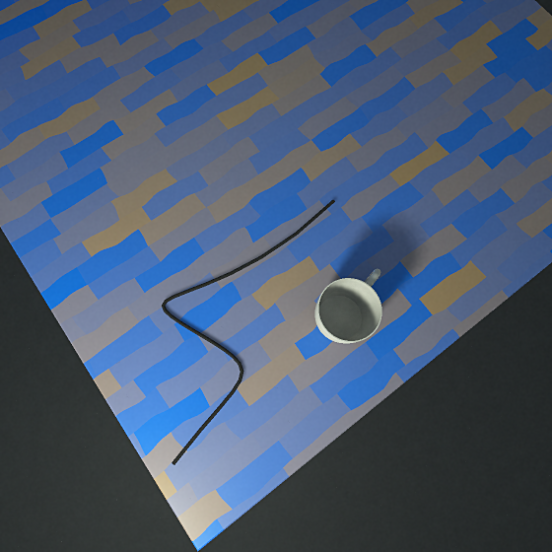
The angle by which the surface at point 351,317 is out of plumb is 90 deg.
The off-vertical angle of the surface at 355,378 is 90 deg.
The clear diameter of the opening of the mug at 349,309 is 0.084 m.
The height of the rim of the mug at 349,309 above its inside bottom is 0.078 m.
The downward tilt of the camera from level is 76 deg.
